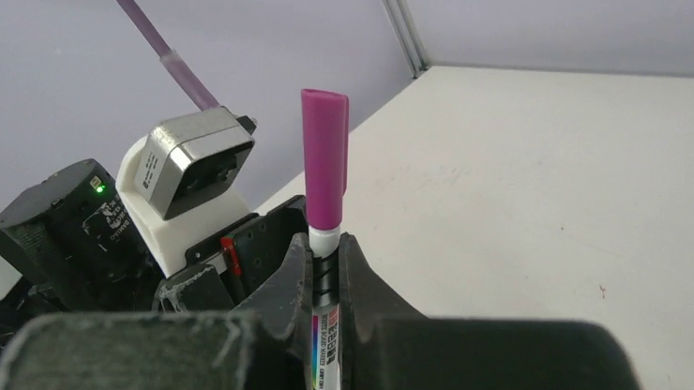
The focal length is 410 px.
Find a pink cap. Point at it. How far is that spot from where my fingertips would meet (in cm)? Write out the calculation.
Where the fingertips would meet: at (328, 244), depth ≈ 14.9 cm
Pink cap: at (324, 103), depth ≈ 10.0 cm
Forward = object depth - fingertip depth = 10.0 - 14.9 = -4.9 cm
Right of the fingertips ≈ -0.1 cm
Down from the fingertips ≈ -4.1 cm
Straight-line distance = √(forward² + right² + down²) = √((-4.9)² + (-0.1)² + (-4.1)²) = 6.4 cm
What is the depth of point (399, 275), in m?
0.43
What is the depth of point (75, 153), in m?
0.61
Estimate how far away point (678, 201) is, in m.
0.34
